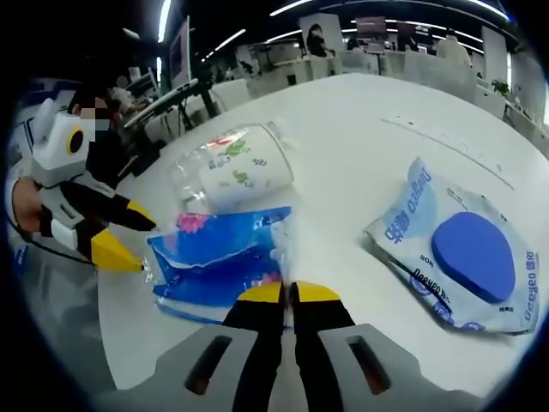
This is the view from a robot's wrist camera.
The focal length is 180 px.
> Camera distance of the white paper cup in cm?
About 16.1 centimetres
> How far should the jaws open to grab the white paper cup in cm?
About 8.1 centimetres
